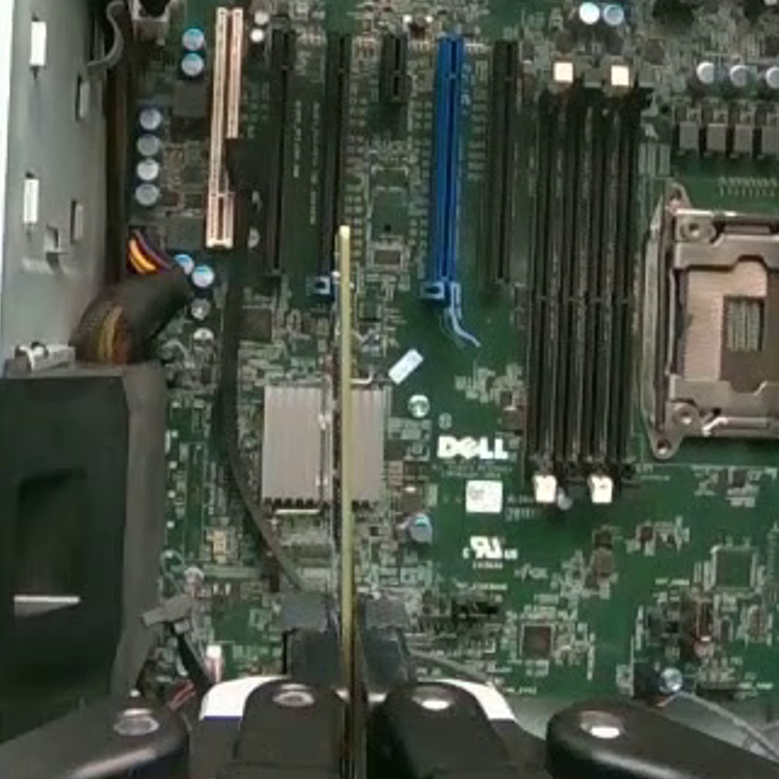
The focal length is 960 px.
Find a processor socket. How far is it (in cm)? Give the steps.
Position in the image: (743, 294)
Edge pixels: (741, 436), (745, 213)
Size in the image = sqrt((745 - 741)**2 + (436 - 213)**2) = 223 px
Physical size ~ 8.3 cm
Depth = focal length * physical size / size in the image = 960 * 8.3 / 223 = 35.7 cm
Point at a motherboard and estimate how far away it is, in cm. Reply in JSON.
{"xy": [639, 377], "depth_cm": 35.8}
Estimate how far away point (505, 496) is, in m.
0.357
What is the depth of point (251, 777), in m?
0.091
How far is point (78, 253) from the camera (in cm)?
30.3
